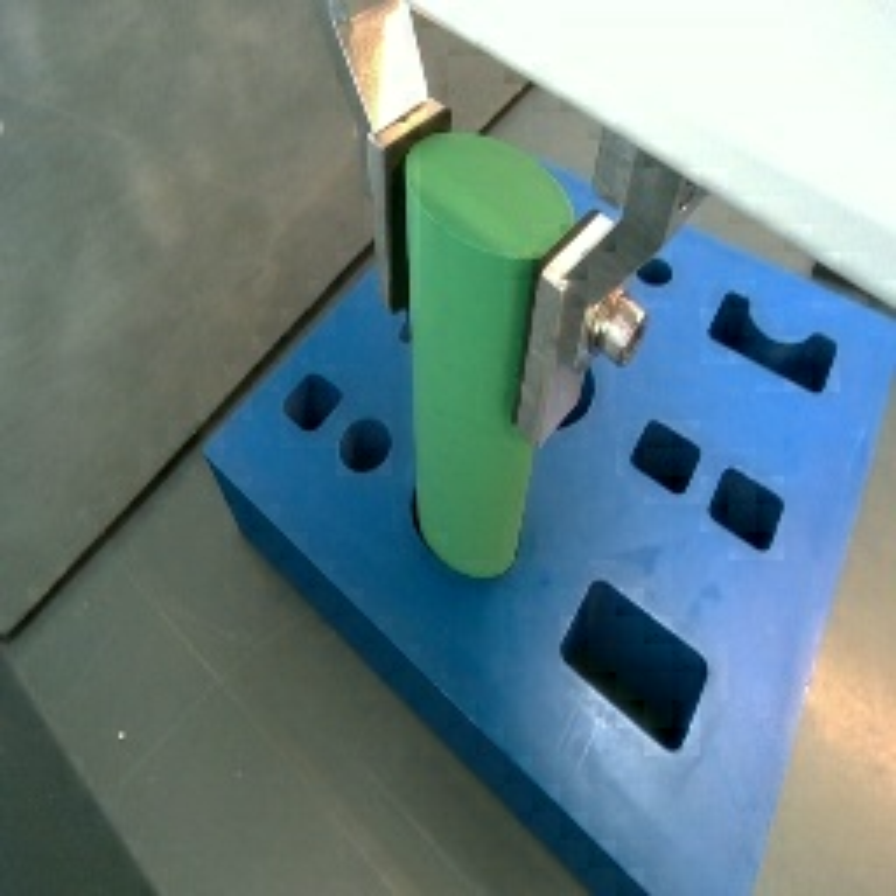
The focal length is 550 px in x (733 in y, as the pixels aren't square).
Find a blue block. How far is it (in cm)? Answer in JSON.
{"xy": [631, 687], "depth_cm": 22.6}
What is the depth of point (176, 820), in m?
0.218
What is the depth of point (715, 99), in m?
0.068
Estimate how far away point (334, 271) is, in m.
0.356
